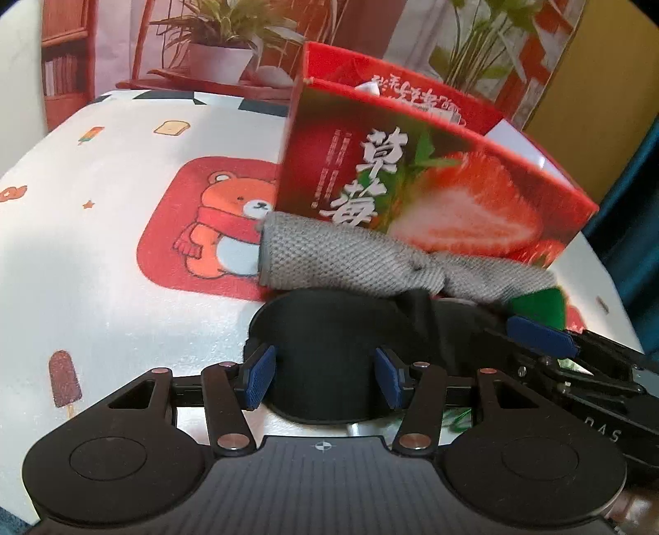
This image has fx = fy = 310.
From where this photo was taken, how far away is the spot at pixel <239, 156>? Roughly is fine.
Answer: 31 centimetres
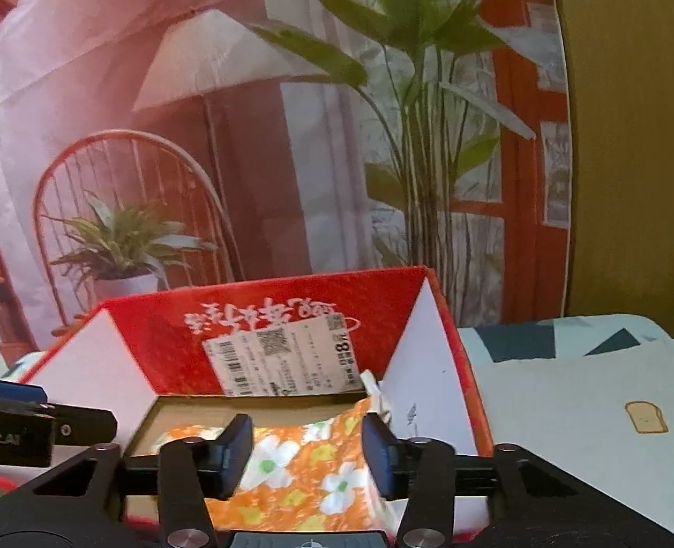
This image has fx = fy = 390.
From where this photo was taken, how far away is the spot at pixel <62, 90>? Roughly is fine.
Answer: 49 centimetres
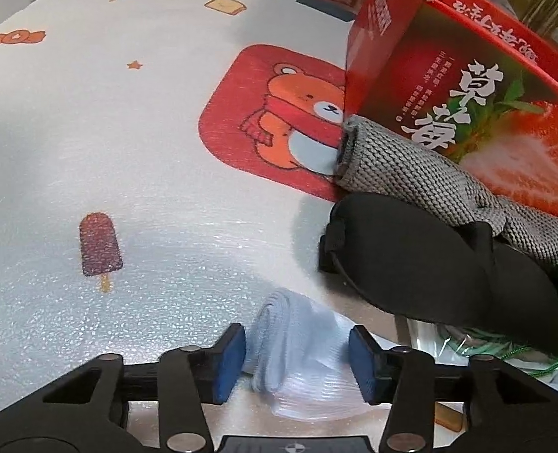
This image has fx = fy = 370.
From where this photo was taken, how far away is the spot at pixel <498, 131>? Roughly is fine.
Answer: 23 centimetres
